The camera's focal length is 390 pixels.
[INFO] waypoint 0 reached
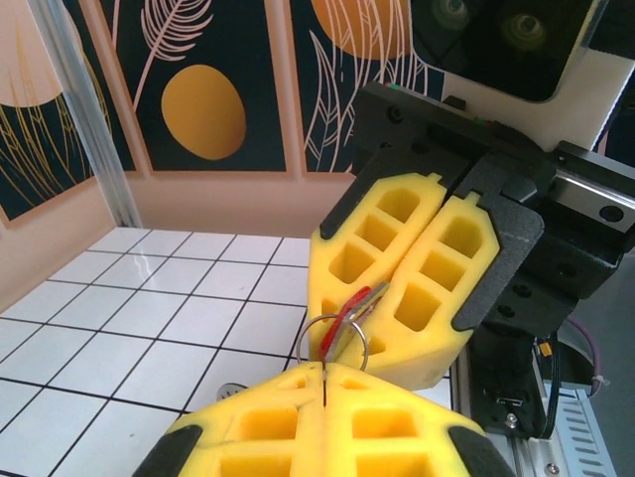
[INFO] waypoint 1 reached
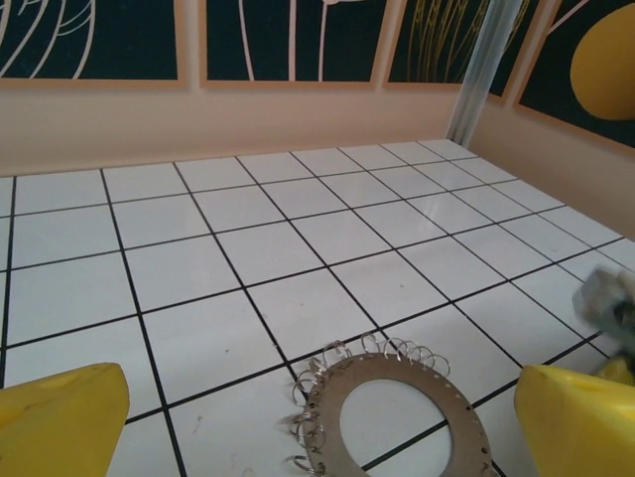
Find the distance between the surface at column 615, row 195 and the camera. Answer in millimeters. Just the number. 665
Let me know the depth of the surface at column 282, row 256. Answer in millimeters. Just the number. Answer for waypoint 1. 449
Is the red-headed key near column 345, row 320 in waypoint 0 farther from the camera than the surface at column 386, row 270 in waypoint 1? No.
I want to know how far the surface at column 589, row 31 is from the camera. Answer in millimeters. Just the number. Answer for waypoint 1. 663
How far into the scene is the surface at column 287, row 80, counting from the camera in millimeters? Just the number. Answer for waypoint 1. 654
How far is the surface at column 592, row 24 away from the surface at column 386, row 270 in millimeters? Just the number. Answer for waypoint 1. 590
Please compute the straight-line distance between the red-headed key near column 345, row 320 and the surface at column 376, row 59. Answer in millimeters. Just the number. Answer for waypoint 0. 621
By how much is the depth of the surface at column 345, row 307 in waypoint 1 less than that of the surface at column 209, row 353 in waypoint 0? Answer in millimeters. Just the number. 130
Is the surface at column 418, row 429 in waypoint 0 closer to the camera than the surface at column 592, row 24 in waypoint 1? Yes.
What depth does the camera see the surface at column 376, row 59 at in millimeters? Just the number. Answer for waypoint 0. 629
